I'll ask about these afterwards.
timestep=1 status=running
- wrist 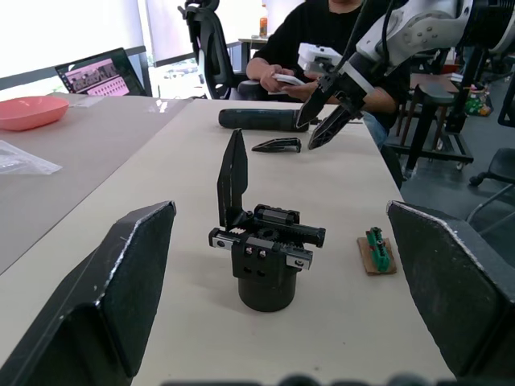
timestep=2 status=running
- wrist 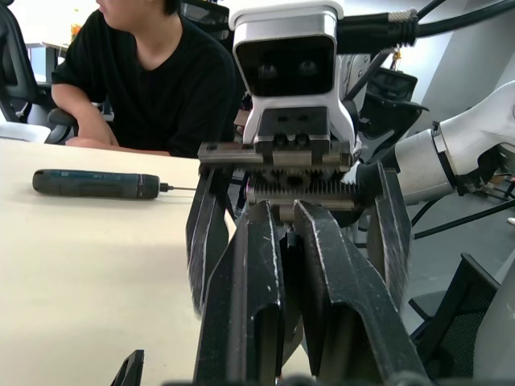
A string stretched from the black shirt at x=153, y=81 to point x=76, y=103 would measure 23.7cm.
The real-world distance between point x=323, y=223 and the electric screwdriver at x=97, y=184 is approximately 47.1cm.
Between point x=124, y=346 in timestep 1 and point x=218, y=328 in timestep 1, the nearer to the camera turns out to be point x=124, y=346 in timestep 1.
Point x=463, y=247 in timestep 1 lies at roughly 6.8cm from the camera.
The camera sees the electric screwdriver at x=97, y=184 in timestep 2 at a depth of 47.2cm.
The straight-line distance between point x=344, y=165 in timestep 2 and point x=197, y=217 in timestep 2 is 6.8cm.
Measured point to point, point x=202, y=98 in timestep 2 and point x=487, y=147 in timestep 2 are 72.1cm apart.
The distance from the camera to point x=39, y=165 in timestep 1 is 45.2cm.
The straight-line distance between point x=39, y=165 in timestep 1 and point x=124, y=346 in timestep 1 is 48.2cm.
